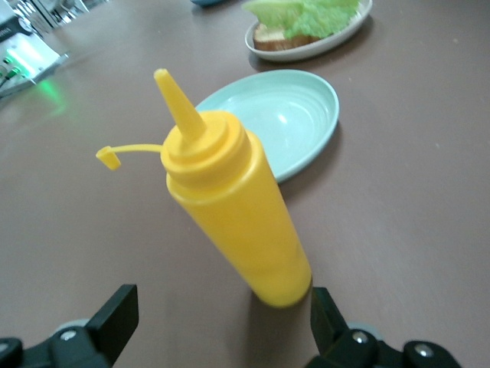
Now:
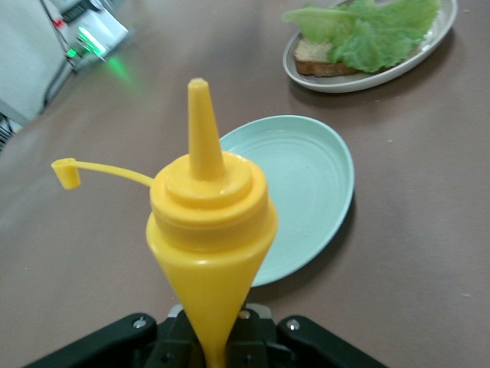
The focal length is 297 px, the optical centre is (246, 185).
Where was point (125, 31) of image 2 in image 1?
[57, 55]
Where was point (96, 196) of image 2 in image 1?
[63, 184]
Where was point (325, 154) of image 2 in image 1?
[302, 94]
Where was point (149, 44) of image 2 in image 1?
[90, 62]
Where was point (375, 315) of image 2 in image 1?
[380, 179]
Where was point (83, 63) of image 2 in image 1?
[7, 86]
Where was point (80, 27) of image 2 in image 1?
[8, 49]
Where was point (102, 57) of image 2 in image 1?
[32, 79]
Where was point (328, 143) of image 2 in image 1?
[303, 85]
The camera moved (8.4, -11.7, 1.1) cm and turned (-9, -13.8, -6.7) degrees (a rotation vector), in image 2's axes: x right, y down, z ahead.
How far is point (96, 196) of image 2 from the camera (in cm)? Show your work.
Same point in image 1: (63, 184)
Lens distortion: small
Without the rotation = (63, 184) rotated by (9, 13.8, 6.7) degrees = (152, 124)
Disparity in y = 124 - 196 = -72 px
Pixels from centre = 124 - 185 = -61 px
Depth = (focal length * move down - pixels from centre * move ahead) / disparity = (297 * (-11.7) - (-61) * 1.1) / (-72) = (-3474.9 - (-67.1)) / (-72) = -3407.8 / (-72) = 47.3 cm
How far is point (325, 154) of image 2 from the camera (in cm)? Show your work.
Same point in image 1: (302, 94)
Lens distortion: small
Without the rotation = (302, 94) rotated by (9, 13.8, 6.7) degrees = (403, 42)
Disparity in y = 42 - 154 = -112 px
Pixels from centre = 42 - 185 = -143 px
Depth = (focal length * move down - pixels from centre * move ahead) / disparity = (297 * (-11.7) - (-143) * 1.1) / (-112) = (-3474.9 - (-157.3)) / (-112) = -3317.6 / (-112) = 29.6 cm
